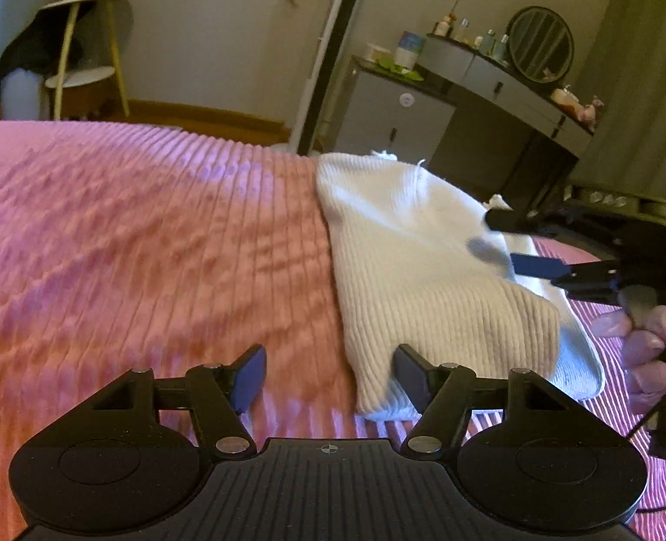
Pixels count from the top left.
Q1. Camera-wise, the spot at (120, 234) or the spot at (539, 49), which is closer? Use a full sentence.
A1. Looking at the spot at (120, 234) and the spot at (539, 49), the camera sits closer to the spot at (120, 234).

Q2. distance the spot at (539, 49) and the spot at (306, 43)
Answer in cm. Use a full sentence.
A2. From the spot at (539, 49) to the spot at (306, 43) it is 115.8cm.

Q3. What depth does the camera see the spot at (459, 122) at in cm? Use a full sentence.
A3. The spot at (459, 122) has a depth from the camera of 146.8cm.

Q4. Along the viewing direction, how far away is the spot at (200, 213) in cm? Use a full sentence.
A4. By my estimate, the spot at (200, 213) is 24.1cm from the camera.

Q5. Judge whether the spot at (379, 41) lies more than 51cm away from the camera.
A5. Yes

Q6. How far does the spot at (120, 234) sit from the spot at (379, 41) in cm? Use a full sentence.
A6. The direct distance between the spot at (379, 41) and the spot at (120, 234) works out to 142.7cm.

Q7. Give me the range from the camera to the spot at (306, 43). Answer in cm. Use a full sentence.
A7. The estimated depth of the spot at (306, 43) from the camera is 125.5cm.

